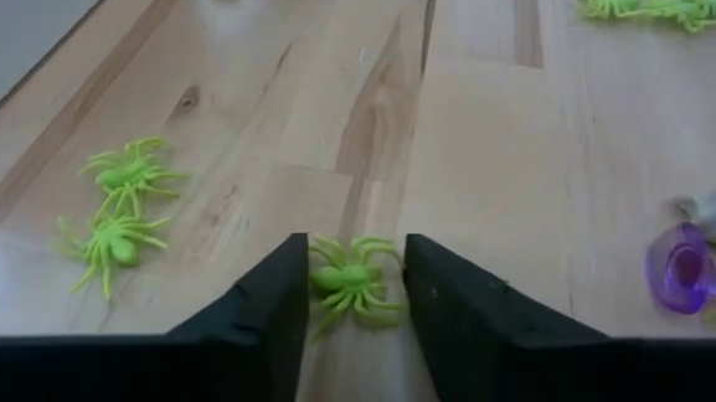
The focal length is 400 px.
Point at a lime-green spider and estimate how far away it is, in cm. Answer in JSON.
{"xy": [122, 230], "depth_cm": 11.4}
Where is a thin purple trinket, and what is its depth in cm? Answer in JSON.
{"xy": [679, 259], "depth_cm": 10.7}
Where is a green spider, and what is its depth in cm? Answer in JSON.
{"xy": [348, 282], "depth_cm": 10.2}
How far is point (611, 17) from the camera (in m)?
0.163
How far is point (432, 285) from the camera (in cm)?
8.2
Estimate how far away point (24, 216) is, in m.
0.120
